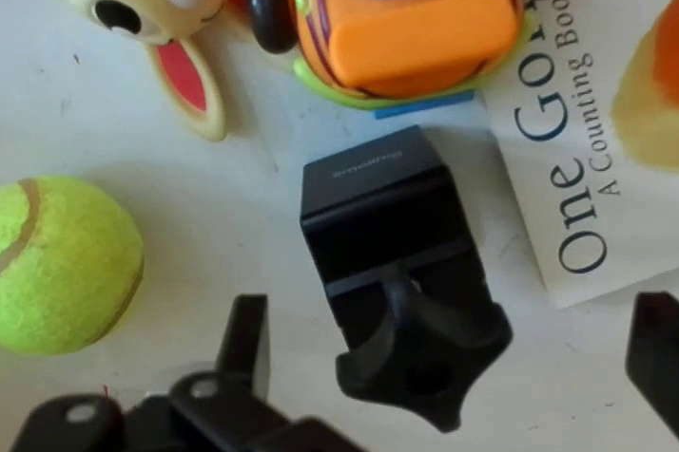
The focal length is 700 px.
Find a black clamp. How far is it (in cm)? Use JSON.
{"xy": [391, 196], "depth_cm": 19.8}
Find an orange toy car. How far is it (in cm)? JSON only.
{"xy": [427, 33], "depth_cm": 17.5}
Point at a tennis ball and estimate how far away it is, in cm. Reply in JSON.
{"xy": [48, 261], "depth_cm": 21.4}
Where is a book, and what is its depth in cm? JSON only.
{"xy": [660, 196], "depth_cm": 25.5}
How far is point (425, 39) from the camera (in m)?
0.17
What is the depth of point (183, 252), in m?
0.27
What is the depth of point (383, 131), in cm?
25.7
